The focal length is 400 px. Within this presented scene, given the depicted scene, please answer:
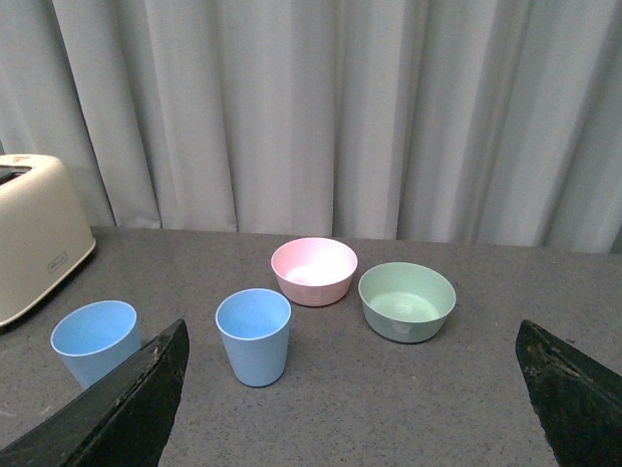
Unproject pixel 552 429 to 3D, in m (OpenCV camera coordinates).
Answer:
(0.053, 0.043, 0.085)

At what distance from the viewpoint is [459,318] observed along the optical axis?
0.517 metres

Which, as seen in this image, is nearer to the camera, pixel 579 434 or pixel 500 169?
pixel 579 434

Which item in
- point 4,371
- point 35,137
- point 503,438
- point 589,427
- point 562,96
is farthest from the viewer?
point 35,137

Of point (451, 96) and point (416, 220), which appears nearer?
point (451, 96)

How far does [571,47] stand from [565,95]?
0.205 feet

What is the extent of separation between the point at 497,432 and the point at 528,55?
1.664 feet

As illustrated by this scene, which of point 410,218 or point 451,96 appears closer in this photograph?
point 451,96

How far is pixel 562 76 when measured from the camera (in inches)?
22.05

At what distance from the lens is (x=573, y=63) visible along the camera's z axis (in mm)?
546

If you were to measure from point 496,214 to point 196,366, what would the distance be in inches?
21.81

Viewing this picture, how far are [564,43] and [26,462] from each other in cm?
68.7

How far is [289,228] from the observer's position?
2.339ft

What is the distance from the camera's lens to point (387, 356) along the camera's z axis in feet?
1.513

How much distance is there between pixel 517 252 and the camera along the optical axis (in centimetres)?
66.8

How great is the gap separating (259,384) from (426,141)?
45.1cm

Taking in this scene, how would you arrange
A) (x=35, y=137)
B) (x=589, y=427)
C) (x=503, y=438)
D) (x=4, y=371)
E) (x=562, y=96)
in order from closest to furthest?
1. (x=589, y=427)
2. (x=503, y=438)
3. (x=4, y=371)
4. (x=562, y=96)
5. (x=35, y=137)

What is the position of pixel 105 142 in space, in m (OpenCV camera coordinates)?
(-0.322, -0.143, 0.626)

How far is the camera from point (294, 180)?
65.2 centimetres

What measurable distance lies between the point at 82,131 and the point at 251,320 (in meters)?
0.446

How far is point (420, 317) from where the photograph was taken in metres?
0.513

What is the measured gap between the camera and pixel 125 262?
25.27 inches

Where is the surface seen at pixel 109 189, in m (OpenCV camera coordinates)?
(-0.346, -0.076, 0.686)
